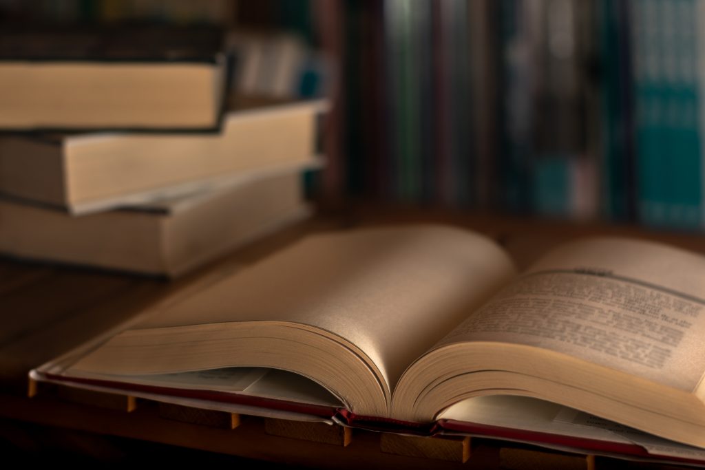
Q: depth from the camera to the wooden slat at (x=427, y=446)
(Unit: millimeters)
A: 563 mm
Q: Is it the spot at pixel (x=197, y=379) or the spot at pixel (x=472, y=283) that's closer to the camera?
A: the spot at pixel (x=197, y=379)
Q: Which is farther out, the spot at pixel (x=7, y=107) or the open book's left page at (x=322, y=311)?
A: the spot at pixel (x=7, y=107)
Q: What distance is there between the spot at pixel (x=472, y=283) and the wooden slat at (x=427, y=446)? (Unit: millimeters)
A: 139 mm
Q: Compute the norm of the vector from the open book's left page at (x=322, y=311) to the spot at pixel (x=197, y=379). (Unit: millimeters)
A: 62 mm
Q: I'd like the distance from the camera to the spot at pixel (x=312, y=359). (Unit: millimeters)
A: 571 mm
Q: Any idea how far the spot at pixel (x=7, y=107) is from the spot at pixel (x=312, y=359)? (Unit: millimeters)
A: 321 mm
